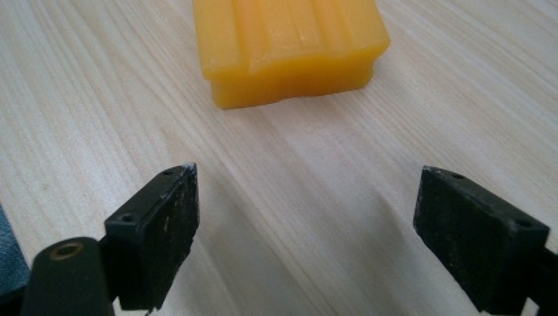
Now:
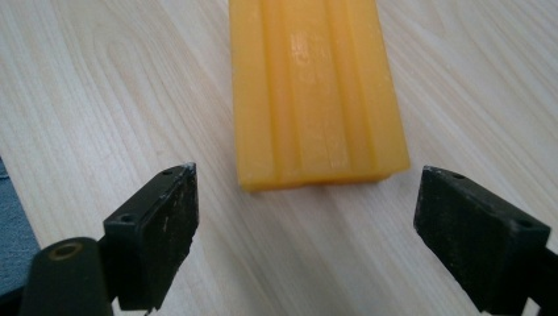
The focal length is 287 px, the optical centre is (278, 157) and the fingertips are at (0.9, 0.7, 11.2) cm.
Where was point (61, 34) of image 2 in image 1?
out of view
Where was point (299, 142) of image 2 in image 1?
[265, 26]
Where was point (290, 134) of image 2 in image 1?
[255, 21]
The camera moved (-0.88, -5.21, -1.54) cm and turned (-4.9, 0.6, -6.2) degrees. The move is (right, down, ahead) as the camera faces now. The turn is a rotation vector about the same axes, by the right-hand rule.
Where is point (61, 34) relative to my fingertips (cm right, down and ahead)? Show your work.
Match in image 1: out of view, so can't triangulate
Estimated depth ≈ 15.9 cm
Right of the camera ≈ -12.2 cm
Down from the camera ≈ -6.9 cm
From the fingertips = (right, down, depth) − fingertips = (-12.2, -6.9, 15.9) − (0.9, 0.7, 11.2) = (-13.1, -7.6, 4.7) cm
If I closed now, would that point be between the fingertips? no
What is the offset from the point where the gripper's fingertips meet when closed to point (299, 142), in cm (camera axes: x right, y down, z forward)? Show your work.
Match in image 1: (265, 26)
Lens distortion: small
With the camera's turn undone = (265, 26) rotated by (4.9, -0.6, 6.2) degrees = (278, -6)
Shift in y = -6 − 142 = -148 px
Pixels from centre = -6 − 157 = -163 px
Depth = (focal length × move down − pixels from centre × move ahead) / shift = (287 × (-5.21) − (-163) × (-1.54)) / (-148) = (-1495.27 − 251.02) / (-148) = -1746.29 / (-148) = 11.8 cm
Right of the camera = (x − centre x) × depth / focal length = (299 − 278) × 11.8 / 287 = 0.9 cm
Down from the camera = (y − centre y) × depth / focal length = (142 − 157) × 11.8 / 287 = -0.6 cm
From the fingertips = (right, down, depth) − fingertips = (0.9, -0.6, 11.8) − (0.9, 0.7, 11.2) = (0.0, -1.3, 0.6) cm
If I closed now, would that point be between the fingertips? maybe
